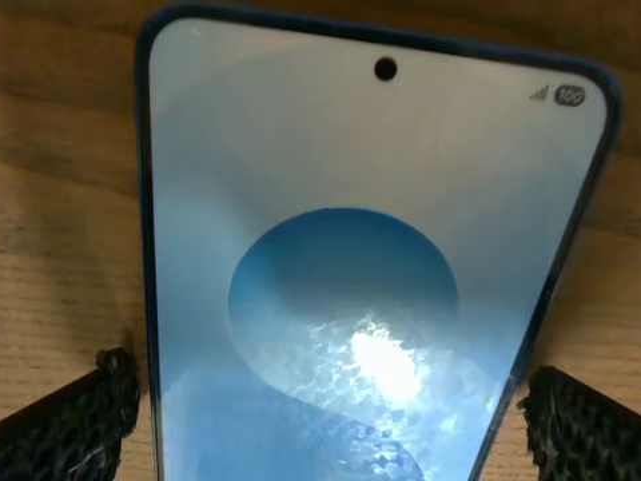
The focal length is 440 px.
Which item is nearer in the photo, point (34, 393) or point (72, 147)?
point (72, 147)

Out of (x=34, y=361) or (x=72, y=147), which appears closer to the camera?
(x=72, y=147)

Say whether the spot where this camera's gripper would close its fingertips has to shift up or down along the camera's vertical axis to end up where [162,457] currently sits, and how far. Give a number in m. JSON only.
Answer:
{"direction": "down", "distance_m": 0.017}

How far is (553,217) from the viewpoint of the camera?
0.250 feet

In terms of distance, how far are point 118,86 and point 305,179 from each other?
0.036m

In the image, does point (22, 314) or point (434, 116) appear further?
point (22, 314)

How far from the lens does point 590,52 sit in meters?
0.070

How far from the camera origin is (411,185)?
0.073 m

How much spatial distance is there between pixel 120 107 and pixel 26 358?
0.064 metres

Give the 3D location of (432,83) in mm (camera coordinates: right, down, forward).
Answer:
(17, -24, 67)

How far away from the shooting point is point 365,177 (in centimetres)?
7.3

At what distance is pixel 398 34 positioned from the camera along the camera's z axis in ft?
0.221

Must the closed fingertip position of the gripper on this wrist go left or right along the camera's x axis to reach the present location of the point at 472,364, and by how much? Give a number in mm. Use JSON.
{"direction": "right", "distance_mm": 30}

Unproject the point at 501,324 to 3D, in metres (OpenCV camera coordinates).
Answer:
(0.036, 0.016, 0.085)

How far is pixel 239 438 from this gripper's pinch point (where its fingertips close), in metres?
0.022

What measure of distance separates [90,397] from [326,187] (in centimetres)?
6.3

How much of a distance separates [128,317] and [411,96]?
73mm

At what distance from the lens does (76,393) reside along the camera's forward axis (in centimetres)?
8.2

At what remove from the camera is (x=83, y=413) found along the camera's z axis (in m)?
0.084

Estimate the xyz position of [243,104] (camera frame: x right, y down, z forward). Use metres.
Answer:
(-0.012, -0.022, 0.069)

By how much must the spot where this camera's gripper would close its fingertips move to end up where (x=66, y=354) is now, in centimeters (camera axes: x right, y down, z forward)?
(-5.9, -0.8, 0.3)

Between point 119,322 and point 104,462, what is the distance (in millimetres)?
29

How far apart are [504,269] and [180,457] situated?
83 mm

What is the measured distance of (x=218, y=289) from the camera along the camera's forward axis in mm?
82

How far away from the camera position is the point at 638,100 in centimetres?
7.3
